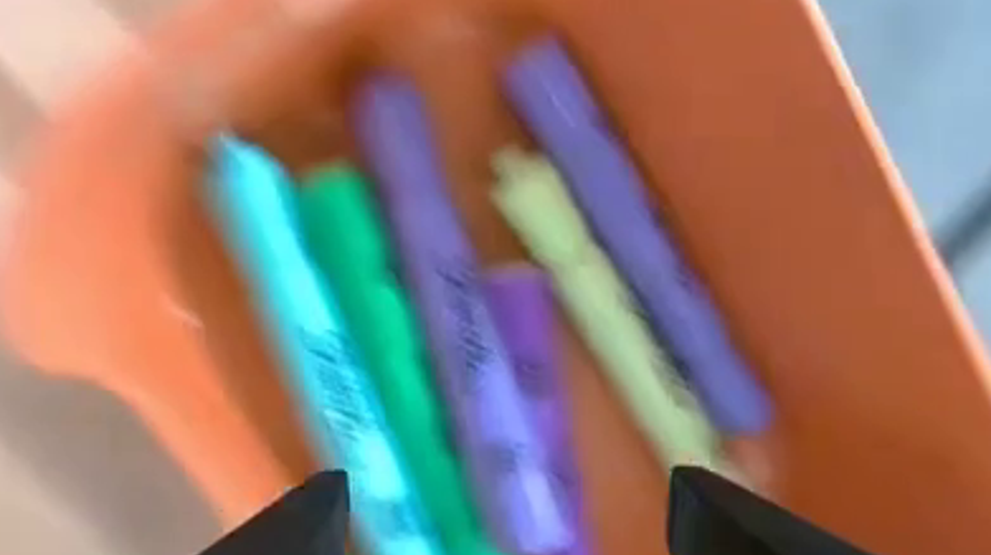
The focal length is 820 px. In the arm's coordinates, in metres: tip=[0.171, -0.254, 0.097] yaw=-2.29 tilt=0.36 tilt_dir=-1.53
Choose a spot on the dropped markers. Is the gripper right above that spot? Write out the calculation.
Dropped markers: at (487, 386)
Spot straight below the gripper: (385, 396)
Gap right in the image: about 0.025 m
Gap up in the image: about 0.002 m
Image right, in the arm's axes = (cos(yaw), sin(yaw)) = (cos(-2.29), sin(-2.29)) = (-0.659, -0.752)
Image up, in the arm's axes = (-sin(yaw), cos(yaw)) = (0.752, -0.659)
Move = gap right * image right + gap up * image up = 0.025 * (-0.659, -0.752) + 0.002 * (0.752, -0.659) = (-0.015, -0.020) m
Goal = tip + move = (0.171, -0.254) + (-0.015, -0.020) = (0.156, -0.274) m
Distance to move = sqrt((-0.015)^2 + (-0.020)^2) = 0.025 m
Lined up (within 0.02 m)? 0.025 >= 0.02, so no
